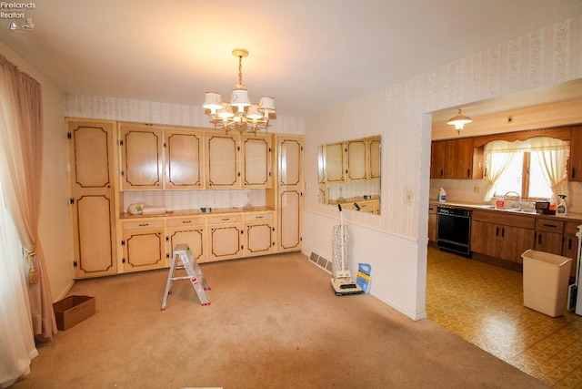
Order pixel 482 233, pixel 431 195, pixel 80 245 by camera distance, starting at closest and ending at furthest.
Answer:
pixel 80 245
pixel 482 233
pixel 431 195

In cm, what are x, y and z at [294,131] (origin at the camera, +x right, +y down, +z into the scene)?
(6, -115, 511)

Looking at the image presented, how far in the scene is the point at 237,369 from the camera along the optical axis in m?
2.15

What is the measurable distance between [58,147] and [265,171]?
114 inches

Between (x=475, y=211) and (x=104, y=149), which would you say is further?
(x=475, y=211)

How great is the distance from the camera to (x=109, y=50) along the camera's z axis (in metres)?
2.37

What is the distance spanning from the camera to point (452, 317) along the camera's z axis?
3.01 meters

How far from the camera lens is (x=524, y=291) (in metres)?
3.23

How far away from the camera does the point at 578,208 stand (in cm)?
414

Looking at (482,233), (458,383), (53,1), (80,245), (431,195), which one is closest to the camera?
(53,1)

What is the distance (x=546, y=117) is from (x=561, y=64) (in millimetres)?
3184

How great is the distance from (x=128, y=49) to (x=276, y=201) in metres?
3.19

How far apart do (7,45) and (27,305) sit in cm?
216

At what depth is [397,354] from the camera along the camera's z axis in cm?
234

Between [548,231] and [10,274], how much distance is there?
6.09 m

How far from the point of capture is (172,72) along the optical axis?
2.88m

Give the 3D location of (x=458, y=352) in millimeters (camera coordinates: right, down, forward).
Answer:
(1437, 1348, 2379)

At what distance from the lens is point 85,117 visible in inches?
151

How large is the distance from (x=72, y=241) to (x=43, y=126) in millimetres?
1678

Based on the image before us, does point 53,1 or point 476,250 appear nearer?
point 53,1

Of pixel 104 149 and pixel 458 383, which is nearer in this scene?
pixel 458 383

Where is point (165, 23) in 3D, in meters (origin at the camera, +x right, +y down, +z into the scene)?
(-0.87, -1.19, 1.93)

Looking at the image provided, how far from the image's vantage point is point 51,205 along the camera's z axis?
10.5 feet
